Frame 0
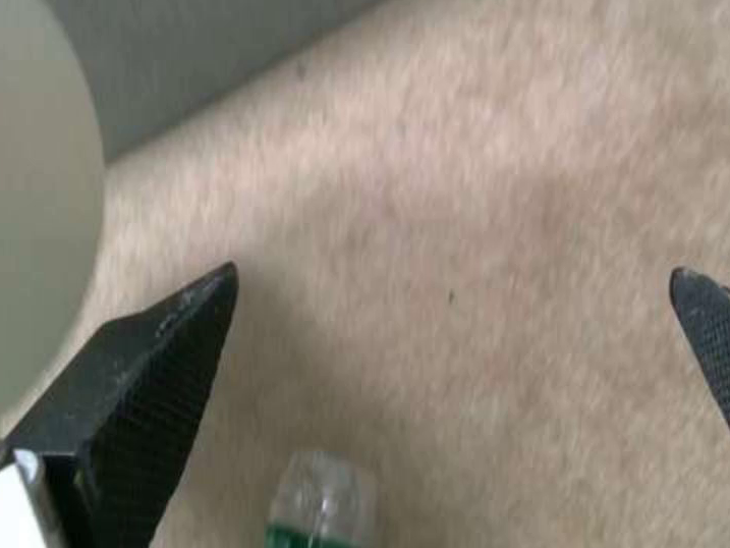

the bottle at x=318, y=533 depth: 25 centimetres
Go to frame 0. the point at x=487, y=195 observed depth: 36 centimetres
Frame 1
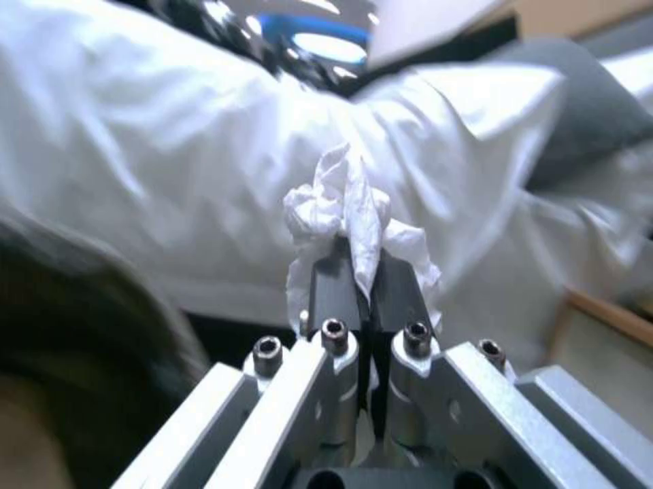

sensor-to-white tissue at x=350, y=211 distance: 12 centimetres
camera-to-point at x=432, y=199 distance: 36 centimetres
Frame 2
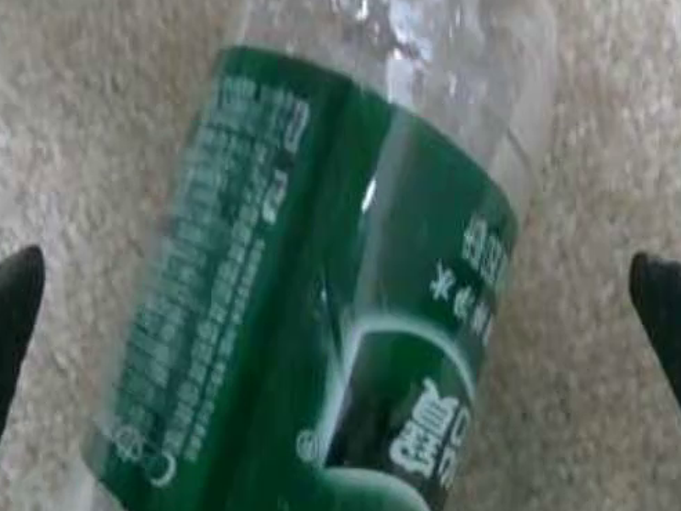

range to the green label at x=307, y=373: 9 centimetres
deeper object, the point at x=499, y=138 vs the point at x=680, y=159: The point at x=680, y=159
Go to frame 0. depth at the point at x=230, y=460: 34 centimetres
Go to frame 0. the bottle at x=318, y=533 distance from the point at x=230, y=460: 11 centimetres
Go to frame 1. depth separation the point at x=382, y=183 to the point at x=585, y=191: 10 centimetres
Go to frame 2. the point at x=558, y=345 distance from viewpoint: 14 centimetres
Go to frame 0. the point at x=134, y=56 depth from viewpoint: 41 centimetres
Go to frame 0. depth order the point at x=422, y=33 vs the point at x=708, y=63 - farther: The point at x=422, y=33
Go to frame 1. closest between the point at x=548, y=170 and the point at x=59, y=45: The point at x=59, y=45
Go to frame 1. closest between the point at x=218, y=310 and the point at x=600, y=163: The point at x=218, y=310
